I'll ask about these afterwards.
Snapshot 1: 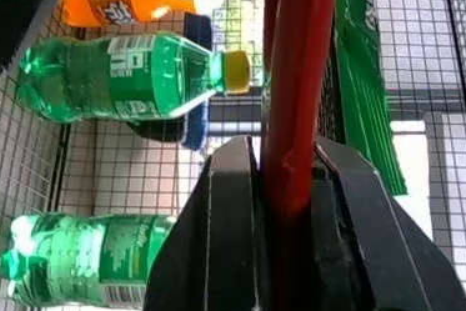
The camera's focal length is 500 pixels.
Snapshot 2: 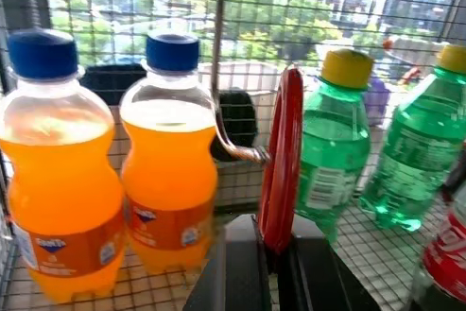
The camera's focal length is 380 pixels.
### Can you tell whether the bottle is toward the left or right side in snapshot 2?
right

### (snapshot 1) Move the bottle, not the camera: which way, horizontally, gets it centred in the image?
right

